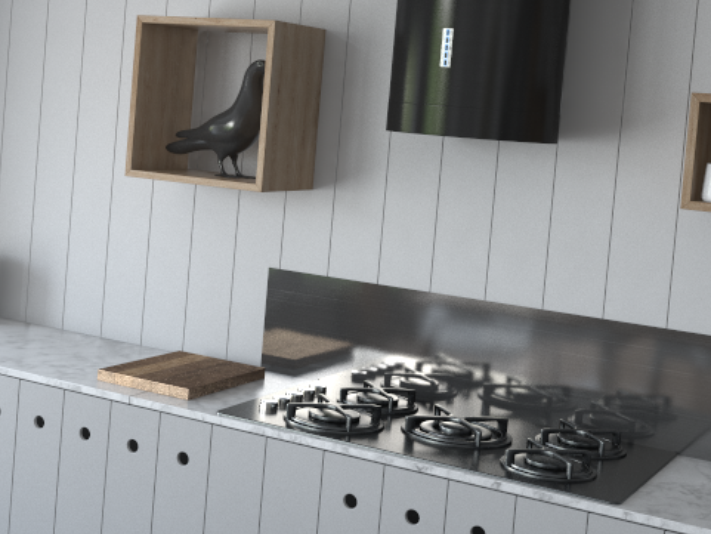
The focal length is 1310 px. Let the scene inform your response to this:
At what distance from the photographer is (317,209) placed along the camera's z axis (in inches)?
145

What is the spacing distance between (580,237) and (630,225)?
13 cm

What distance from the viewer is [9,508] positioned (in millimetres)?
3521

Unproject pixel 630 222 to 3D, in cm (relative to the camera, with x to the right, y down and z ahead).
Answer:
(67, -11, 333)

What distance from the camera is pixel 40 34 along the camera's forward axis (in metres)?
4.07

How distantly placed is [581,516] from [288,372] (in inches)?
45.3

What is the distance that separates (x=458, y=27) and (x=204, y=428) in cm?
114

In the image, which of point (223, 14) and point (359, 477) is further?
point (223, 14)

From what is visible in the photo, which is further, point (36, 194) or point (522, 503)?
point (36, 194)

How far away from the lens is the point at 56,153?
13.4 ft

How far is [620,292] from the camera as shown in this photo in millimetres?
3354

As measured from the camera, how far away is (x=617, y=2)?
330cm

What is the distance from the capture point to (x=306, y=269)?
3.72 m

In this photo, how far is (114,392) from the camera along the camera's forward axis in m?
3.34

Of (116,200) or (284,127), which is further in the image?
(116,200)

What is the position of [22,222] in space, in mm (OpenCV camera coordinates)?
(-1077, -140, 4158)

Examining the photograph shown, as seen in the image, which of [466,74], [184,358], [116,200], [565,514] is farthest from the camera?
[116,200]

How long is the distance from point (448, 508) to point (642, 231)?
864mm

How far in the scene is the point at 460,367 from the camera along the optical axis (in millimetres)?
3546

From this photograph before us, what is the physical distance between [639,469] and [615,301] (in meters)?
0.44

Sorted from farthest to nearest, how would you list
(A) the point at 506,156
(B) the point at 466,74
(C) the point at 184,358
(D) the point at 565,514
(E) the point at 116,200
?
(E) the point at 116,200
(C) the point at 184,358
(A) the point at 506,156
(B) the point at 466,74
(D) the point at 565,514

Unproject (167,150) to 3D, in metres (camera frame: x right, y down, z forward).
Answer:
(-0.54, -0.33, 3.71)

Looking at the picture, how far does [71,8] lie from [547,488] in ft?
7.02
